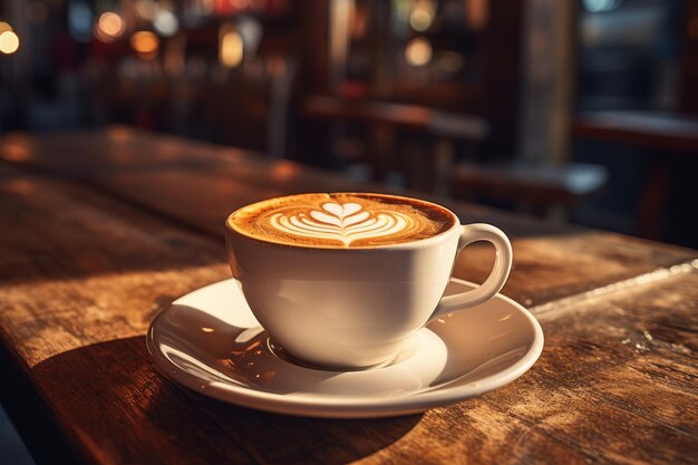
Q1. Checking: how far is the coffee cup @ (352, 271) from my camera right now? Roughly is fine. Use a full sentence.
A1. Seen from the camera, the coffee cup @ (352, 271) lies at a depth of 17 inches.

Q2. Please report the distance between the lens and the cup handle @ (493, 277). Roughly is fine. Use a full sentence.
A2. The cup handle @ (493, 277) appears at a camera distance of 18 inches.

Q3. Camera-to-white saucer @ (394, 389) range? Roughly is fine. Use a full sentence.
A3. The distance from the camera to the white saucer @ (394, 389) comes out to 17 inches.

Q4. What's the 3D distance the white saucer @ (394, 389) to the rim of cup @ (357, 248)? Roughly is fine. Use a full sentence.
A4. The distance separating the white saucer @ (394, 389) and the rim of cup @ (357, 248) is roughly 2 inches.

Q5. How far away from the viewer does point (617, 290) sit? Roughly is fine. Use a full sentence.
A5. In this image, the depth of point (617, 290) is roughly 24 inches.

